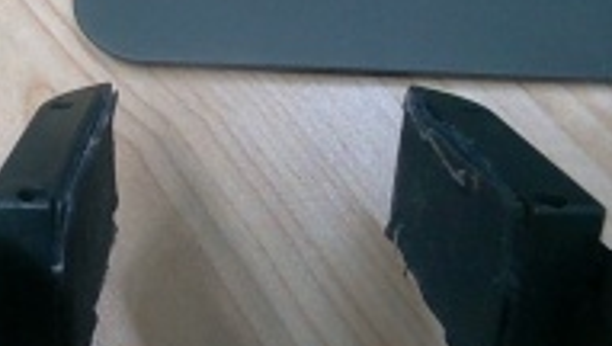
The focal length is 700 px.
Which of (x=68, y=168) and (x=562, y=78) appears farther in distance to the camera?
(x=562, y=78)

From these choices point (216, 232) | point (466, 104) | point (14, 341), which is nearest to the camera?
point (14, 341)

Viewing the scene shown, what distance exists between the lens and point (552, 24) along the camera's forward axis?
0.138m

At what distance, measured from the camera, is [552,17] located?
0.138m

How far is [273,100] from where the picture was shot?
0.128m

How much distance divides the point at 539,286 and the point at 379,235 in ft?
0.156

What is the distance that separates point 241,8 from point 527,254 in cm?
8.1

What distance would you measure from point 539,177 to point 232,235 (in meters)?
0.056

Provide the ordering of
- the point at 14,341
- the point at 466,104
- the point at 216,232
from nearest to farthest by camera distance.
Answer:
1. the point at 14,341
2. the point at 466,104
3. the point at 216,232

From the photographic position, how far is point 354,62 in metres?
0.131

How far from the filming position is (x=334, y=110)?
0.128 m

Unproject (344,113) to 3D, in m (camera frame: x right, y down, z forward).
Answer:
(0.007, -0.011, 0.128)

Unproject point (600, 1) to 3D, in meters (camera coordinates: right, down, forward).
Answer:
(0.055, -0.033, 0.141)

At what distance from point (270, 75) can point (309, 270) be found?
37 mm

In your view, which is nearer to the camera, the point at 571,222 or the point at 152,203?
the point at 571,222

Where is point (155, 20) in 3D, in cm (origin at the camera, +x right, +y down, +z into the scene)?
(-2.9, -3.0, 13.1)

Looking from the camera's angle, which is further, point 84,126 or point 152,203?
point 152,203

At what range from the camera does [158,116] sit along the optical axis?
125 millimetres

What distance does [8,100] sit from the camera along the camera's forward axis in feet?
0.405

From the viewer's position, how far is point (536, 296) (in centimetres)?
7.4

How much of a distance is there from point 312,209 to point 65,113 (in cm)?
4.9

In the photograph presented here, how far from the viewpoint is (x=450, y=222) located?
0.279 feet
